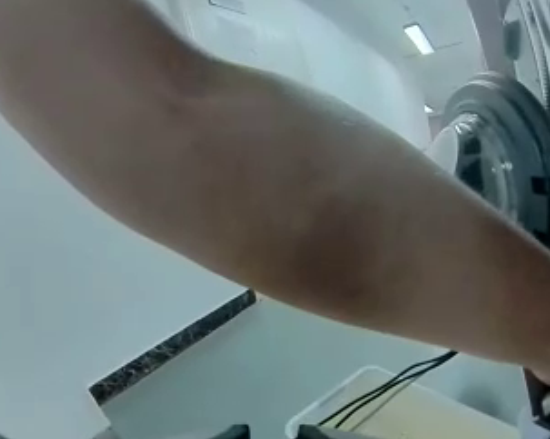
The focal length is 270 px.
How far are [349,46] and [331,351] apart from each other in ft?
10.73

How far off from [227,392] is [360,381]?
47.3cm

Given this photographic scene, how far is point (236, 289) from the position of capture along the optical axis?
138.2cm

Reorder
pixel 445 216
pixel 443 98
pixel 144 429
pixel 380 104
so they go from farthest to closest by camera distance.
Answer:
pixel 443 98
pixel 380 104
pixel 144 429
pixel 445 216

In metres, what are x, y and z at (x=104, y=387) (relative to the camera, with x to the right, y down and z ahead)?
(-0.663, 0.602, 0.797)

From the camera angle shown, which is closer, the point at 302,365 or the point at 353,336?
the point at 302,365

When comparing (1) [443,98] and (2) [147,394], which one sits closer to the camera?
(2) [147,394]

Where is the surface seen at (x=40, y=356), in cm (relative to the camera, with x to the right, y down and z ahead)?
(-81.5, 41.7, 67.6)

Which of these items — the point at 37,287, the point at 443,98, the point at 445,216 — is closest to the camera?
the point at 445,216

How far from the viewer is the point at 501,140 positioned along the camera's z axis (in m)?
0.38

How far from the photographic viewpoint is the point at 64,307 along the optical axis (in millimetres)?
783

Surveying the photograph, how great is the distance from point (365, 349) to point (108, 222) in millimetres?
1061

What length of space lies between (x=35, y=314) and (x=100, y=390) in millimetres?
376

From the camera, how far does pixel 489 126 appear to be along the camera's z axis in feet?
1.35

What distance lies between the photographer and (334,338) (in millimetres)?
942

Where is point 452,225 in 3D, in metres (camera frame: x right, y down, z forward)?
(0.076, -0.001, 0.108)

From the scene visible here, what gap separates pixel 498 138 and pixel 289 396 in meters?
0.79

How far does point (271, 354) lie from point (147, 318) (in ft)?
1.75

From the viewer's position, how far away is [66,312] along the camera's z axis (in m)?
0.78

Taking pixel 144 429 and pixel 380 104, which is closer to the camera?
pixel 144 429

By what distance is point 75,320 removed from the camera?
798 millimetres

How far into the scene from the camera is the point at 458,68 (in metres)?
4.62

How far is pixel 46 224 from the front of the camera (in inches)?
31.39
